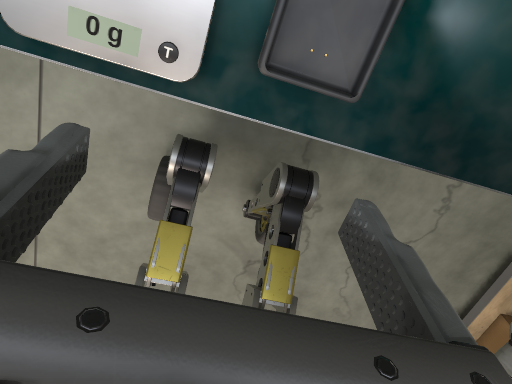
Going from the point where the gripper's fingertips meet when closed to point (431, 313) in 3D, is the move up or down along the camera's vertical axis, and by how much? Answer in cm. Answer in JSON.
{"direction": "down", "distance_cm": 3.8}

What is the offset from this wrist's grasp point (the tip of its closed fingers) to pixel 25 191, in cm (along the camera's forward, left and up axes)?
(-5.7, 4.8, -0.3)

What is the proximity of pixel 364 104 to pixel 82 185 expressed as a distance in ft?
3.71

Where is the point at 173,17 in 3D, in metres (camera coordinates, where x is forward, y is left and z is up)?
(0.307, 0.070, 0.148)

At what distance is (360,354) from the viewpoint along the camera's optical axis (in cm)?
6.5

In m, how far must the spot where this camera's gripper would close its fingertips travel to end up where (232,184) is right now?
1.13

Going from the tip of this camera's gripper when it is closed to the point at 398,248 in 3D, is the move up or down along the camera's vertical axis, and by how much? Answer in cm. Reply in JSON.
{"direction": "down", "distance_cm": 2.3}

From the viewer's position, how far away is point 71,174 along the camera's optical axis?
12.8cm

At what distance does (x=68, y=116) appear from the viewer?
1126mm

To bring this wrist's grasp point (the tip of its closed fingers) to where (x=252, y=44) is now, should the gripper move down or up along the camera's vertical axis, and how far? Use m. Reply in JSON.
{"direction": "up", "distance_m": 0.135}

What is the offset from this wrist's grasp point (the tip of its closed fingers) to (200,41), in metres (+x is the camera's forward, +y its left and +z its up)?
(0.165, 0.036, 0.129)

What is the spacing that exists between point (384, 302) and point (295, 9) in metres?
0.28

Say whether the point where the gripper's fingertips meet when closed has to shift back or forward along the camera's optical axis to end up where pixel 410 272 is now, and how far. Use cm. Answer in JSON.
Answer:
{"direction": "back", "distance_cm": 3.4}

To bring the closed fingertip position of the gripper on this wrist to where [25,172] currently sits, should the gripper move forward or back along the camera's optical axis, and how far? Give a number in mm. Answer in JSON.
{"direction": "back", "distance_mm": 52}

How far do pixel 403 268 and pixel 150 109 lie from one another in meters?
1.11

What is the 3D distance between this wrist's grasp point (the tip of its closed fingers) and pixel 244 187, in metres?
1.13

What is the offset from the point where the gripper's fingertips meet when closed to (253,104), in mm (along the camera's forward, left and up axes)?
(214, -10, 86)

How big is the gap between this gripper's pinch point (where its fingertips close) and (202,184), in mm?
639

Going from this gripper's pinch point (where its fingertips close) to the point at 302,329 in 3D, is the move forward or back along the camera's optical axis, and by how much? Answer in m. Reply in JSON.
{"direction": "back", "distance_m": 0.086}

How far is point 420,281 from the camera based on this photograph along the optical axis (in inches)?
4.54
